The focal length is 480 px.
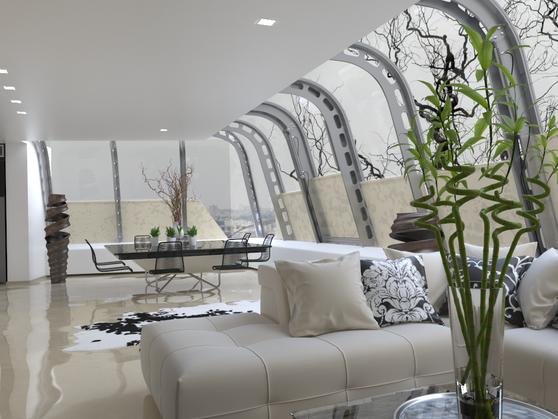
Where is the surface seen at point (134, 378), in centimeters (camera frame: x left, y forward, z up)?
(112, 373, -130)

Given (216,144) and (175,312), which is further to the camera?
(216,144)

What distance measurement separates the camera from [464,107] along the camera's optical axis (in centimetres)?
528

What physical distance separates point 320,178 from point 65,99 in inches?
167

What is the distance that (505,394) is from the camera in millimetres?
2073

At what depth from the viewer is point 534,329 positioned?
9.57ft

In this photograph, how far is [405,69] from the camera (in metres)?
5.81

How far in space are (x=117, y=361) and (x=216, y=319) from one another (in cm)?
128

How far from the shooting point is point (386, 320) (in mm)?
3150

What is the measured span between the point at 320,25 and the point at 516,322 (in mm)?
2873

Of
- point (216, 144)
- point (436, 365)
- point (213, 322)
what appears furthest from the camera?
point (216, 144)

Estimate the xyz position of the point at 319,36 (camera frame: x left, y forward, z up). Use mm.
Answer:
(-382, 4548, 1623)

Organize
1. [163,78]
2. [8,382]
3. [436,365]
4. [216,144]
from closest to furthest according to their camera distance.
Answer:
[436,365] < [8,382] < [163,78] < [216,144]

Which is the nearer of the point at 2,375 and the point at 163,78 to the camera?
the point at 2,375

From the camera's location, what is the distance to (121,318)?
6.04 m

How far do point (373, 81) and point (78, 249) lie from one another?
26.1 feet

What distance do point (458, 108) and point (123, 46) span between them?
3583 millimetres

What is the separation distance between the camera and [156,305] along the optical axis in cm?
698

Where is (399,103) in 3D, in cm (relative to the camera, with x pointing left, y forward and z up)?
(-155, 620, 136)

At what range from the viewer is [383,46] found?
5653mm

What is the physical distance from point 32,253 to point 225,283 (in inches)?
173

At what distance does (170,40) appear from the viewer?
179 inches

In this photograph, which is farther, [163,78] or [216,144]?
[216,144]
